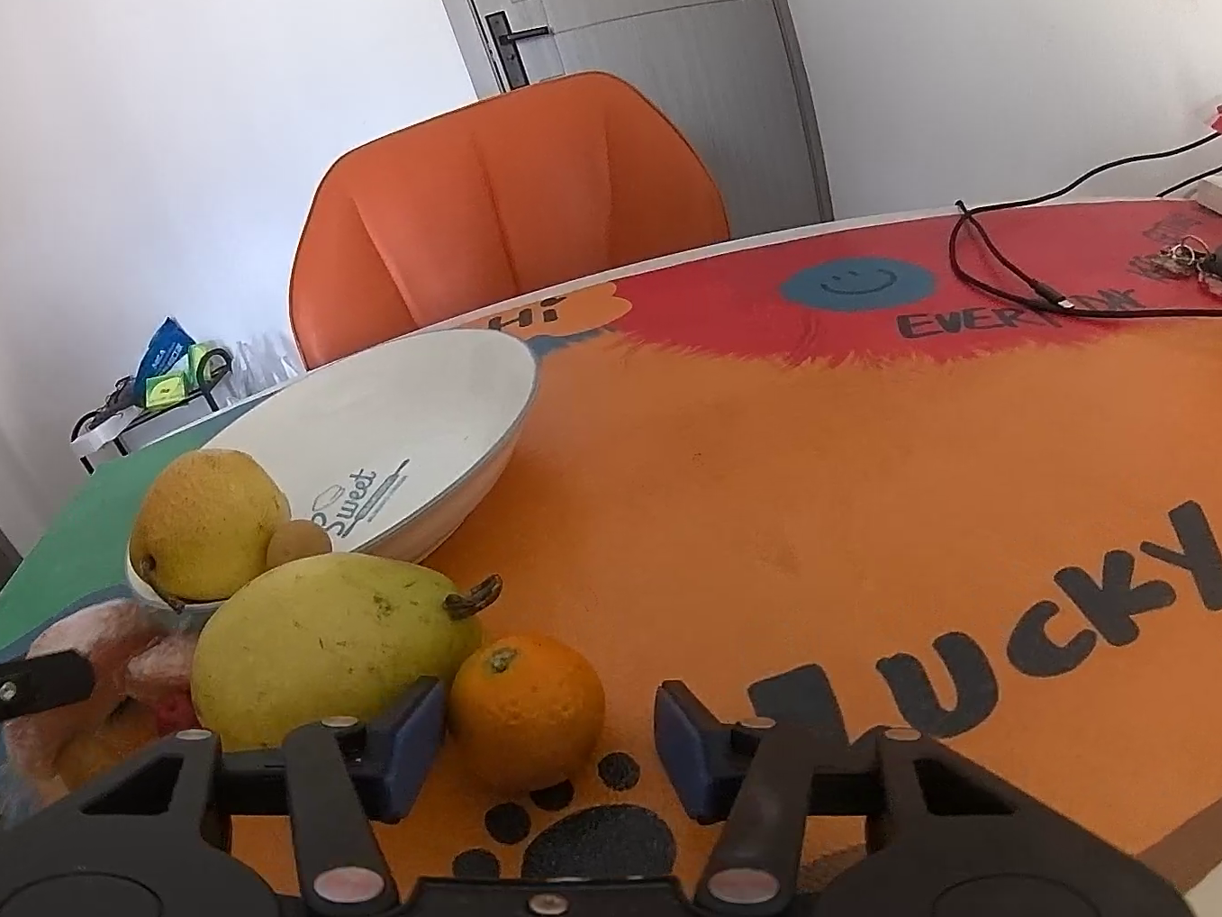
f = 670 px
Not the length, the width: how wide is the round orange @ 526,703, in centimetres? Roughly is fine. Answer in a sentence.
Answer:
The real width of the round orange @ 526,703 is roughly 4 centimetres.
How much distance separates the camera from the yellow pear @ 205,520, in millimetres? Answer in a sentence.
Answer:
From the lens, the yellow pear @ 205,520 is about 224 millimetres away.
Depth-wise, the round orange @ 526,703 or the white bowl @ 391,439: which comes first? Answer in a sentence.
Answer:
Between the round orange @ 526,703 and the white bowl @ 391,439, the one that comes first in depth is the round orange.
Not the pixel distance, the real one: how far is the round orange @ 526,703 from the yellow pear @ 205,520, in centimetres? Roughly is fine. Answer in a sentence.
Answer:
The actual distance between the round orange @ 526,703 and the yellow pear @ 205,520 is close to 15 centimetres.
